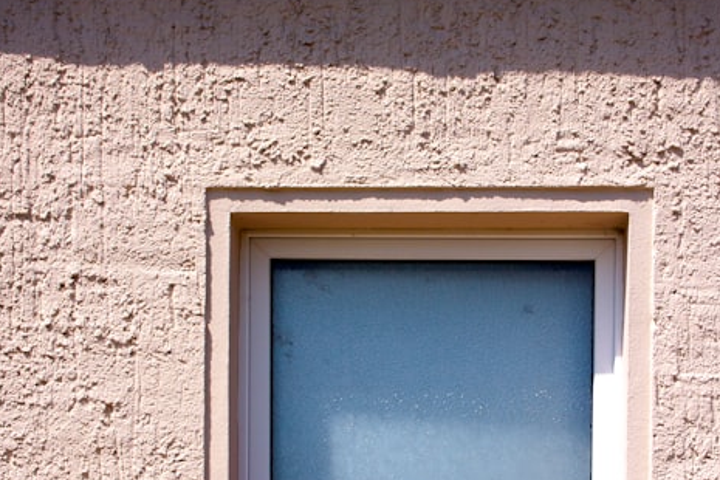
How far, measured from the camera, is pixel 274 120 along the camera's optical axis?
2.93 m

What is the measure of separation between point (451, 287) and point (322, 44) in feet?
2.76

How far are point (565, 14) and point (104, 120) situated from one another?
1.40 m

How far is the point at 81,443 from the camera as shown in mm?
2882

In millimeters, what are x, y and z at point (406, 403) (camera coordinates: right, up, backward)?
(148, -515, -3052)

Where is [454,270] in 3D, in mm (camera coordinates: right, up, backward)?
(302, -97, -3089)

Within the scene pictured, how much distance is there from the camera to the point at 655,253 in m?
2.79

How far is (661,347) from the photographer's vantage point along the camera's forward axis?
2771mm

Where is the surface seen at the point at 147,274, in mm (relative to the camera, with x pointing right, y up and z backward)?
(-616, -104, -2913)

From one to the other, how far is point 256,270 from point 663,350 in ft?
4.16

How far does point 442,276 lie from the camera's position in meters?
3.09

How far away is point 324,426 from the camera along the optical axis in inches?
120

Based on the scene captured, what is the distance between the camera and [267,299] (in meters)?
3.08

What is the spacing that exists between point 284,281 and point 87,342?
62cm

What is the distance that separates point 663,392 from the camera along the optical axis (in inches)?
108

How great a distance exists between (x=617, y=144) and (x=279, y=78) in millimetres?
1016

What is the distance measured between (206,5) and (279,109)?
387 mm

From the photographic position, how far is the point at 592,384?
301 centimetres
